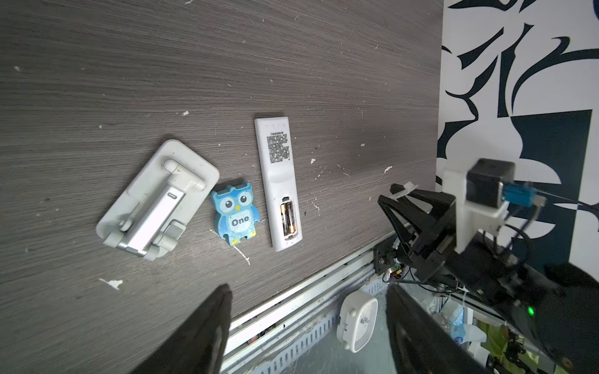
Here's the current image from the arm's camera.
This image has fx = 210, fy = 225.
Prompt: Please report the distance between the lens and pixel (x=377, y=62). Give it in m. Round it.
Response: About 0.44m

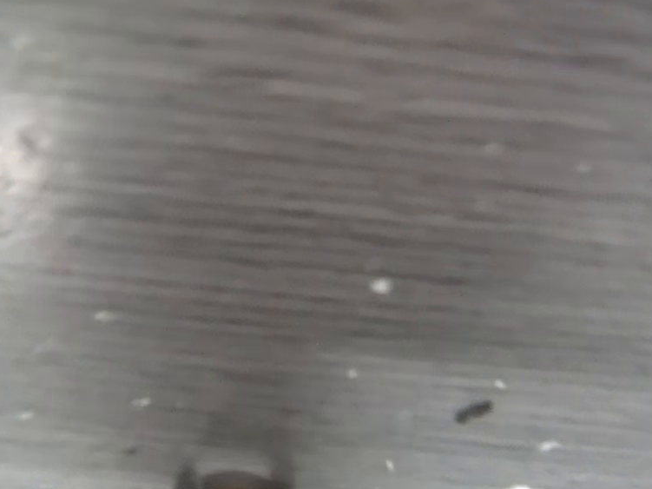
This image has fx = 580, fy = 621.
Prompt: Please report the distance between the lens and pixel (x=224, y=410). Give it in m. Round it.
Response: About 0.09m

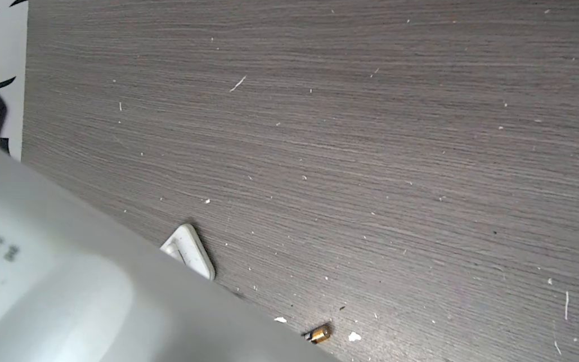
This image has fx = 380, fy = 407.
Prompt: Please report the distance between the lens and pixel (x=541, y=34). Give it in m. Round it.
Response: About 0.23m

